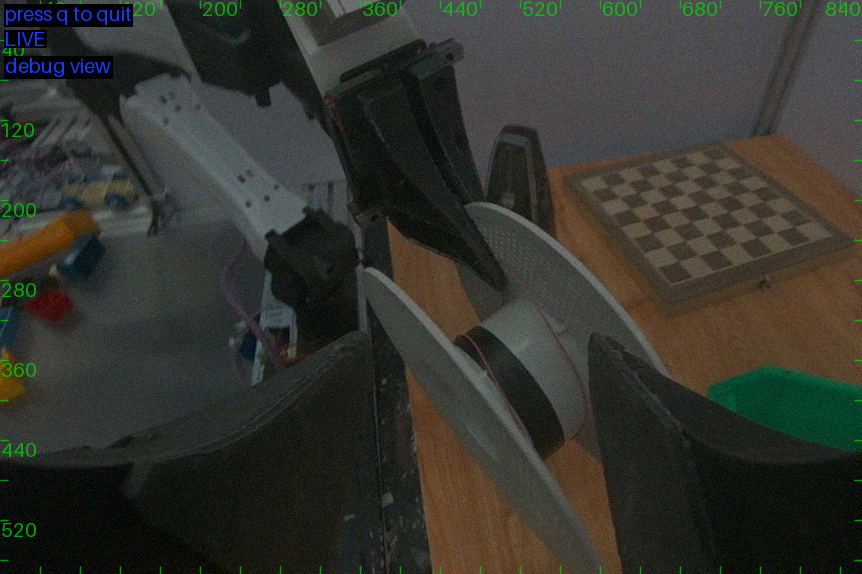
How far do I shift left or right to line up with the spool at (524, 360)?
right: 0.7 inches
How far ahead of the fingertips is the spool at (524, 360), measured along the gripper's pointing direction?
approximately 2.0 inches
